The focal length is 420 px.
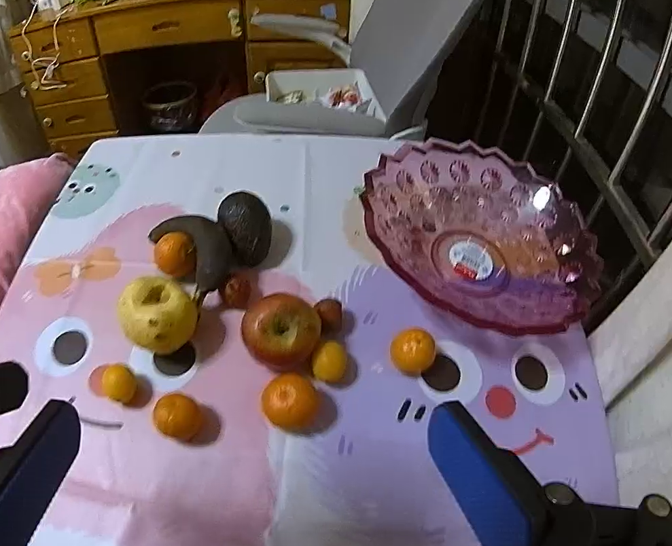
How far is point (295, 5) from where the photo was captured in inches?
41.26

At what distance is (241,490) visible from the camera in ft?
0.945

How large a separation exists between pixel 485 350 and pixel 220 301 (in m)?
0.268

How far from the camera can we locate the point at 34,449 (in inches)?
2.94

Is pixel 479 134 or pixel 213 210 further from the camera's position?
pixel 479 134

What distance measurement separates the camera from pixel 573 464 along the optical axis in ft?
1.050

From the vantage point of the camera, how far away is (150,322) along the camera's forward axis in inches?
12.37

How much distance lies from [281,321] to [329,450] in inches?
4.47

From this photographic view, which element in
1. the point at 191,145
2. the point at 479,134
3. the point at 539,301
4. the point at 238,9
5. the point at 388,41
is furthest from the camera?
the point at 238,9

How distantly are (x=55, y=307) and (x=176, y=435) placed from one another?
0.701ft

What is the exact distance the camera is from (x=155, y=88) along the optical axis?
59.30 inches

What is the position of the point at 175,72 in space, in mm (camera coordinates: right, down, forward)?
(-643, -864, 1525)

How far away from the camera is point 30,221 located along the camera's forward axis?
0.627 meters

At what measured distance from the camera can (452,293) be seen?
42.4 centimetres

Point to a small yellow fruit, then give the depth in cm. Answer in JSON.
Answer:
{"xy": [329, 362], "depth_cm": 34.1}

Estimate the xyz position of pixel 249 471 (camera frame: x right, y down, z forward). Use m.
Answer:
(-0.064, 0.158, 0.299)

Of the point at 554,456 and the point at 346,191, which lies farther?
the point at 346,191

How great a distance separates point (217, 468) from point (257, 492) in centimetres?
3.8
